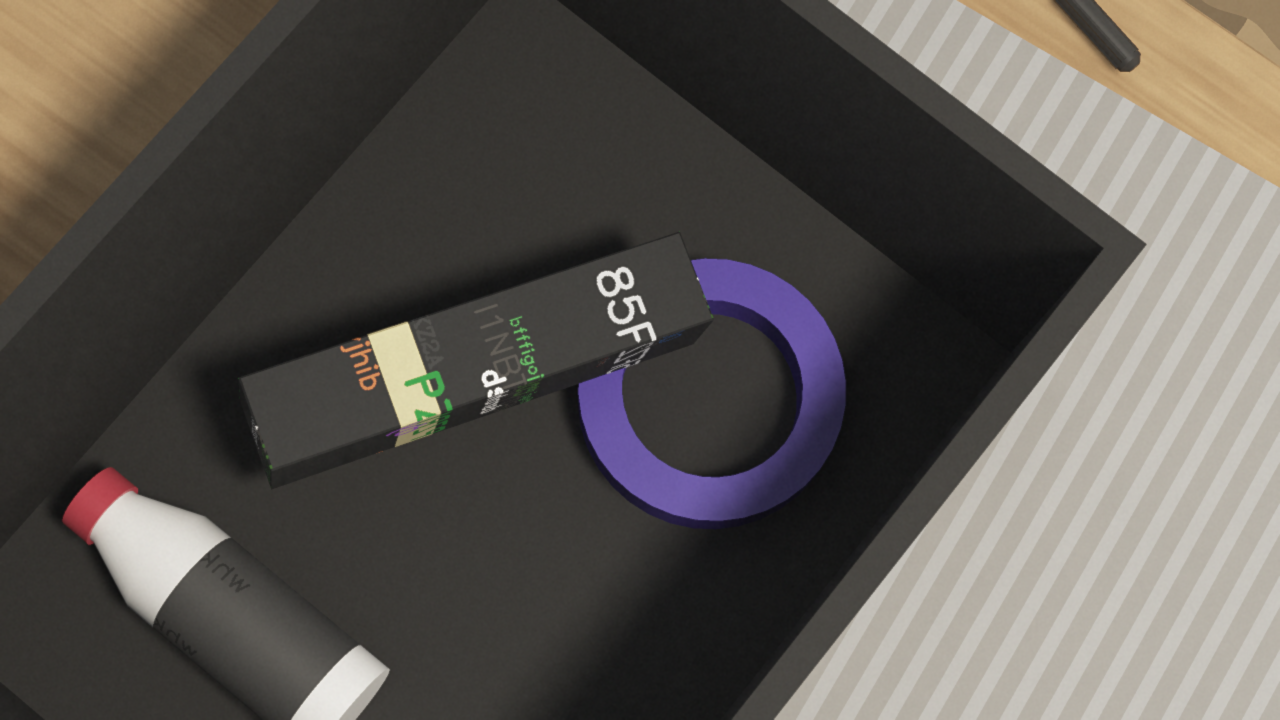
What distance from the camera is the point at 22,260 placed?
3.138 feet

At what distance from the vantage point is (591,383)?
925 mm

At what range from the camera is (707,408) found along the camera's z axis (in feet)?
3.112

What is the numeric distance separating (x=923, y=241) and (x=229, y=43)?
32.0cm

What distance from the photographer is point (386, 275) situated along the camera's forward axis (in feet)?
3.137

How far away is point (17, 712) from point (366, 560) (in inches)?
6.05

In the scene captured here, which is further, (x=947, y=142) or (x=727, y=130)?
(x=727, y=130)

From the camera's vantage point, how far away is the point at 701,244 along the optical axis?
37.98 inches

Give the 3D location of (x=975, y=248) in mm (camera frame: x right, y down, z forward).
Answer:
(134, -45, 885)

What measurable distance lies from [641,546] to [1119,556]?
20.4 cm

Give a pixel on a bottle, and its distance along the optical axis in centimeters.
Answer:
(224, 606), 87.5 centimeters

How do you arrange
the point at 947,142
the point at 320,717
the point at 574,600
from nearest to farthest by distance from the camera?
1. the point at 947,142
2. the point at 320,717
3. the point at 574,600

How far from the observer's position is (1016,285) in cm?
88.7

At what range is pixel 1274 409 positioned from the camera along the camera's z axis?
961mm

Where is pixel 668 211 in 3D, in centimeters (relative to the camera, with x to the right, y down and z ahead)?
(1.2, -6.5, 96.7)

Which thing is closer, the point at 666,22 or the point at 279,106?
the point at 279,106

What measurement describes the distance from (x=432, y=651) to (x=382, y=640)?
0.021 metres

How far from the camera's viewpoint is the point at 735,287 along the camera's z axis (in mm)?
936
